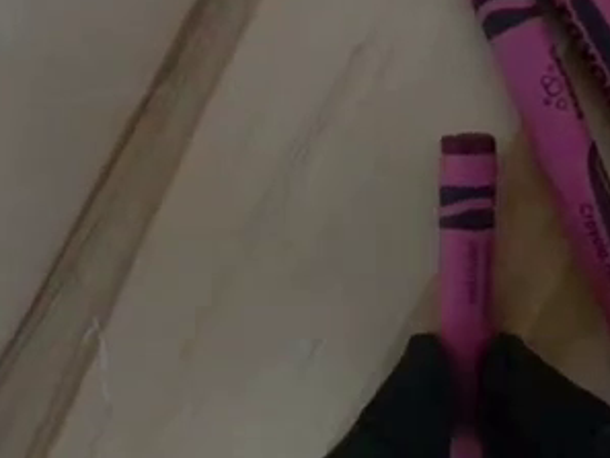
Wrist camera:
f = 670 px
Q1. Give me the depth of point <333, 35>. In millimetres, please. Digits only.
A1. 88

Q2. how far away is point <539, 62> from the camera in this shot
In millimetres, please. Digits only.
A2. 79

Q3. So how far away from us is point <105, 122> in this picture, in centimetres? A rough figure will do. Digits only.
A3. 10

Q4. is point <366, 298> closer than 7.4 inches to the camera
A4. yep

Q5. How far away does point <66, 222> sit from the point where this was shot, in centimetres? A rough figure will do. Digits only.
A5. 10

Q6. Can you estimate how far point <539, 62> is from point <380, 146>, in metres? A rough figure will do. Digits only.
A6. 0.02

